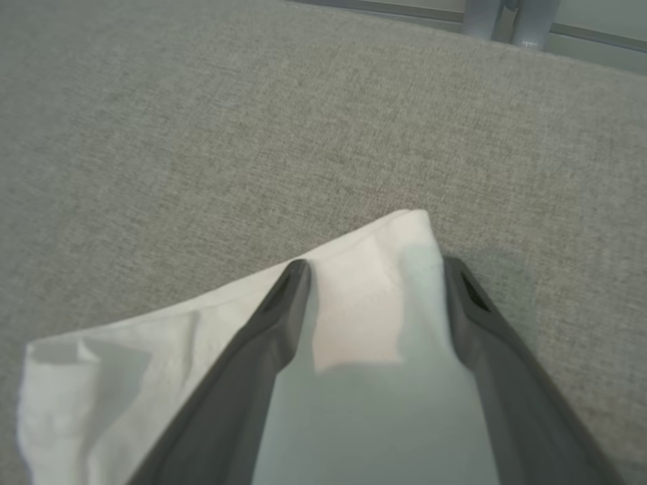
### Depth estimate for point (292, 194), please. Answer in metres.
0.123

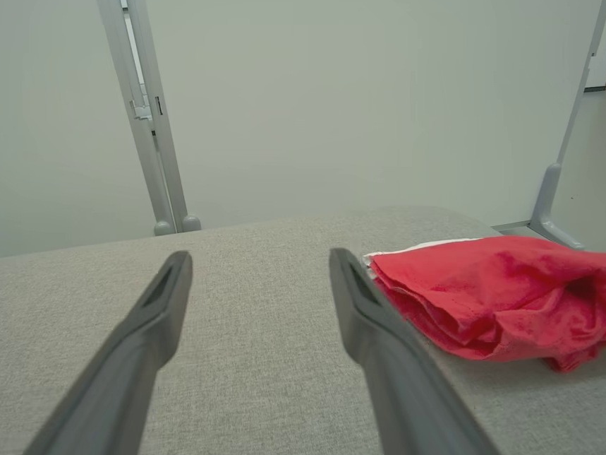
### Depth estimate for point (573, 94), please. Answer in metres.
0.901

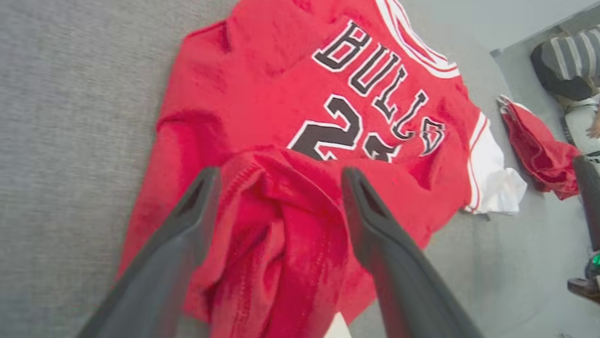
### Depth estimate for the person at (586, 59), please. Answer in metres.
2.295

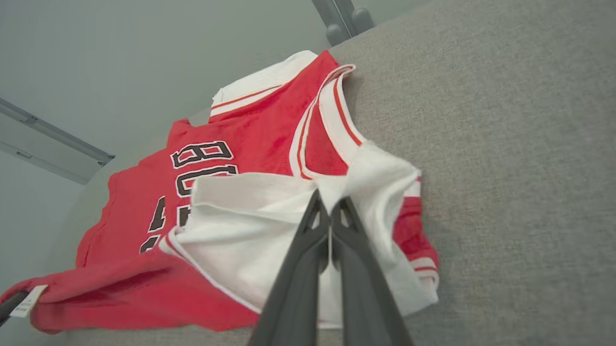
### Depth estimate for point (60, 165), please. Answer in metres.
0.839

